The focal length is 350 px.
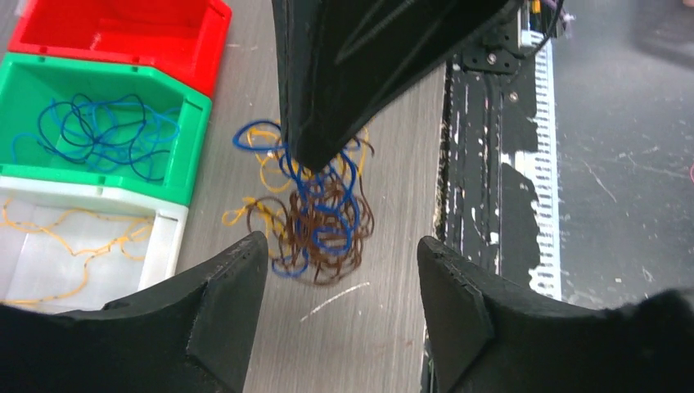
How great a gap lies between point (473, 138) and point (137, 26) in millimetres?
432

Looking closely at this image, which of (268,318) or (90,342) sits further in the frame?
(268,318)

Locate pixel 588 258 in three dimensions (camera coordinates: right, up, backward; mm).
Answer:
(263, -65, -381)

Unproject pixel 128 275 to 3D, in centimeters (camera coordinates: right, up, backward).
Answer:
(-22.4, -7.9, -35.9)

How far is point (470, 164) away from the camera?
40.7 cm

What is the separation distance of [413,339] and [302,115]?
0.315m

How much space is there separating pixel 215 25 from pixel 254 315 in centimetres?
37.9

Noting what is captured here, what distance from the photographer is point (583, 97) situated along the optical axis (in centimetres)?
43.5

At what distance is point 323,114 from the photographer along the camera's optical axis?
0.337 feet

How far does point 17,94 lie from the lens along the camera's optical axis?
0.337 m

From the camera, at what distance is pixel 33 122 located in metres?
0.353

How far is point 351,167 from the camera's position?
0.383 metres

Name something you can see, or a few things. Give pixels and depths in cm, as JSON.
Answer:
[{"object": "black wedge", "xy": [311, 156], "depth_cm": 11.0}, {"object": "green bin", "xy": [190, 107], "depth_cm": 36.6}, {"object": "red bin", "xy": [214, 33], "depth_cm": 39.7}, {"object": "white bin", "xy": [167, 230], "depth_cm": 33.7}]

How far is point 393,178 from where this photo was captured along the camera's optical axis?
1.313 ft

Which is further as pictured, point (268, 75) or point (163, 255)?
point (268, 75)

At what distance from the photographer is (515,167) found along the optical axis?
1.335 feet

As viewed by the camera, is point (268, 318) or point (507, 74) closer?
point (268, 318)

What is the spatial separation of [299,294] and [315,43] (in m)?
0.310
